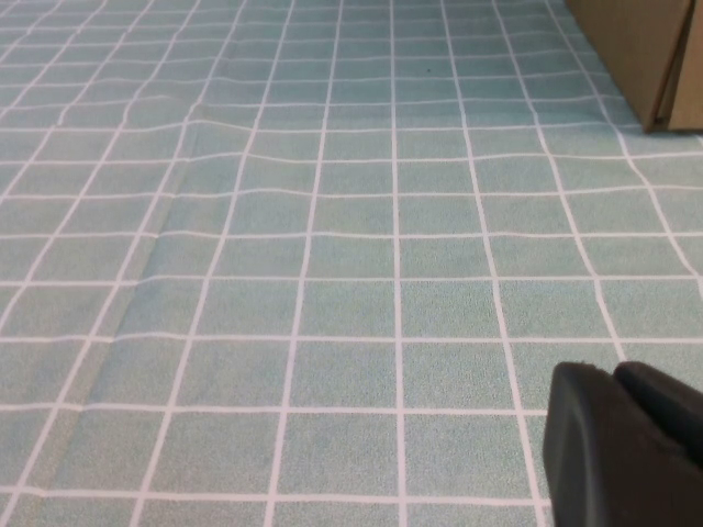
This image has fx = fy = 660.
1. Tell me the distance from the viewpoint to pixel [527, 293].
Maybe 31.0 centimetres.
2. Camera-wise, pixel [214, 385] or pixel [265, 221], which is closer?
I'd say pixel [214, 385].
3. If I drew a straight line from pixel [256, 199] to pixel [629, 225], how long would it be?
Just about 20.0 centimetres.
